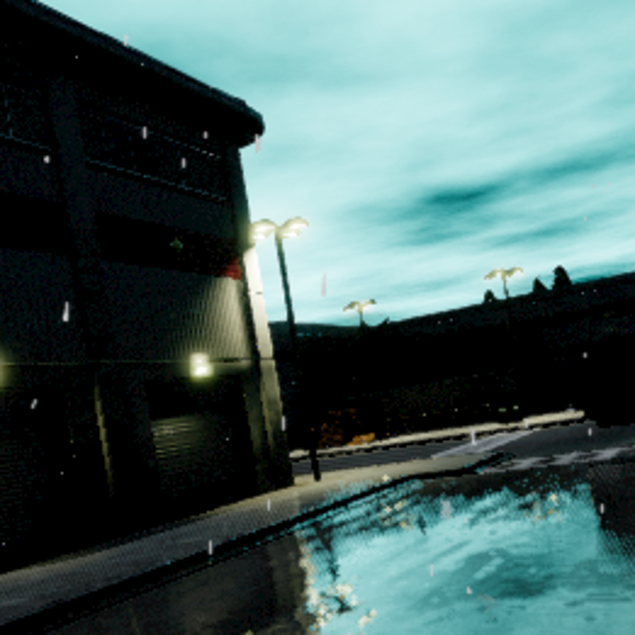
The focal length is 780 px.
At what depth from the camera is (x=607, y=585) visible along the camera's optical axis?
30.1 ft

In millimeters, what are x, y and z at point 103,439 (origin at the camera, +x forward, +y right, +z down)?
(22137, -5813, 3547)

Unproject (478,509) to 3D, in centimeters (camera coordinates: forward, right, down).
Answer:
(1725, 374, 451)

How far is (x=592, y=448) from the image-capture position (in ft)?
87.8

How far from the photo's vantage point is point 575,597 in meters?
8.91

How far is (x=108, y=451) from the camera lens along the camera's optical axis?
72.4 ft

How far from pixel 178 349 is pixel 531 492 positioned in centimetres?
1258

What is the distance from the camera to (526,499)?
57.2ft

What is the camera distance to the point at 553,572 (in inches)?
405

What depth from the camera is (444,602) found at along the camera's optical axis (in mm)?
9819

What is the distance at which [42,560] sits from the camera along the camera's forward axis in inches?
788

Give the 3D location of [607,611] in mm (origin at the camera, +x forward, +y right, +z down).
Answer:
(8123, 3277, 3347)

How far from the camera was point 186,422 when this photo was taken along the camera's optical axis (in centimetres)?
2589
